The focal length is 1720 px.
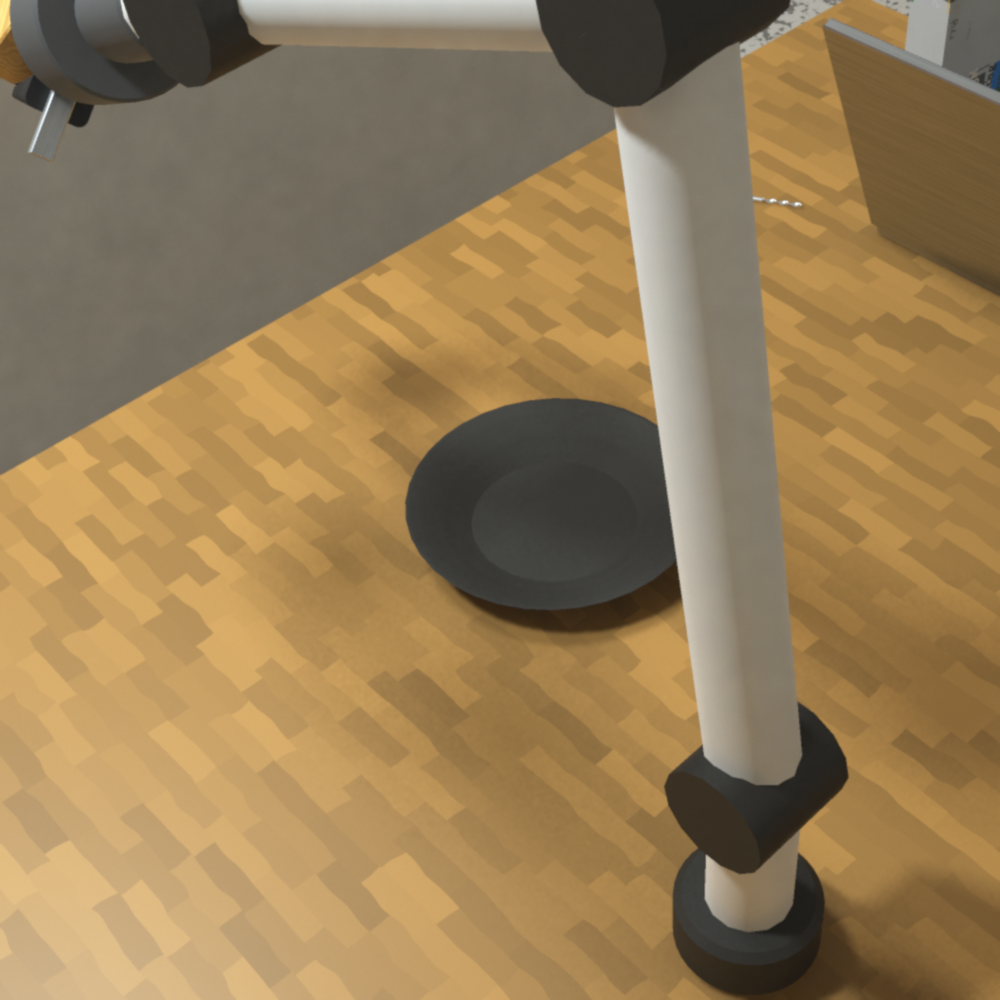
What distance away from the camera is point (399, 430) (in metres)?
1.086

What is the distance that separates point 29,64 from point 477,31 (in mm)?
302

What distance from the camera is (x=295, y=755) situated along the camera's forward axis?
912 mm

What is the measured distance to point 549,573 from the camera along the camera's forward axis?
3.235ft

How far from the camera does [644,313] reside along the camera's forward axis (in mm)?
579

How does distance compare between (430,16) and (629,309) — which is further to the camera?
(629,309)

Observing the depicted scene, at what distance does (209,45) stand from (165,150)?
84.3 cm

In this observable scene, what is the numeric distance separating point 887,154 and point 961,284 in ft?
0.365

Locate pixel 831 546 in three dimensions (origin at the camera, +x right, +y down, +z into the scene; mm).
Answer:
(191, 27, 992)

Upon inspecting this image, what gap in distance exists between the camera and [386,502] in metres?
1.041

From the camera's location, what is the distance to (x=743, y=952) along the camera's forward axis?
775 mm

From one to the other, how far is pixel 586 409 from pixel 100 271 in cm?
54.1

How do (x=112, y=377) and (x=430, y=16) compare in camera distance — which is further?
(x=112, y=377)

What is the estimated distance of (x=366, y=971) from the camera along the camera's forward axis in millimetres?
819

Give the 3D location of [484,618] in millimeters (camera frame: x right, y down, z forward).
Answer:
(-9, 67, 971)

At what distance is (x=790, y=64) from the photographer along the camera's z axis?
53.36 inches

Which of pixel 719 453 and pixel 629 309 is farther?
pixel 629 309

